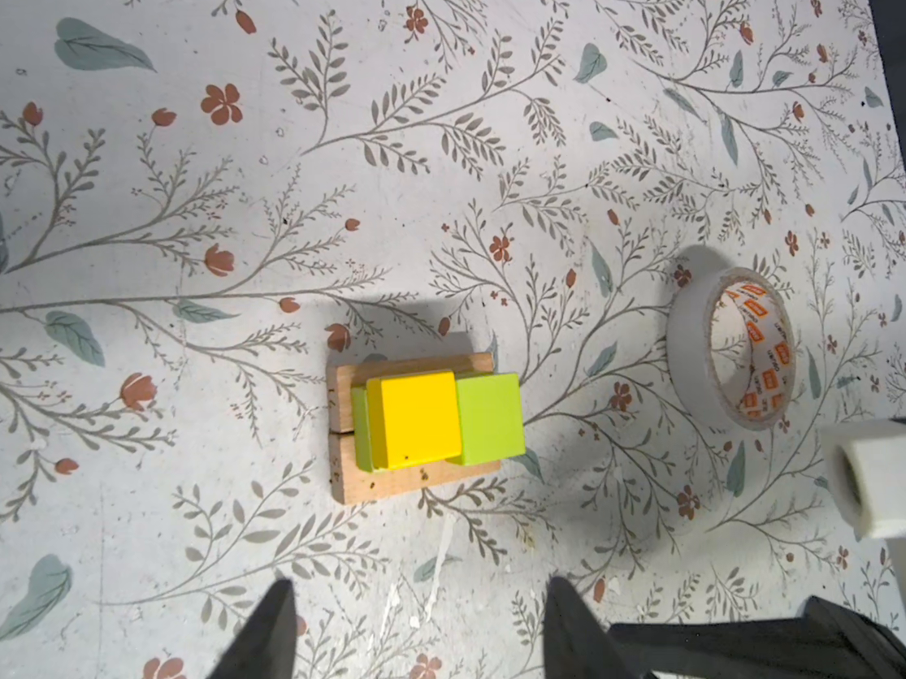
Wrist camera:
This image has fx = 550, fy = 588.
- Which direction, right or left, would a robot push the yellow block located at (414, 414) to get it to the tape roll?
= right
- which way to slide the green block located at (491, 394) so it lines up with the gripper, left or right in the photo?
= left
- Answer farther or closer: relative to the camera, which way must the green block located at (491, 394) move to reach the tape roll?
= farther
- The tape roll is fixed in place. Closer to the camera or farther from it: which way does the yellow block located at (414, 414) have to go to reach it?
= farther
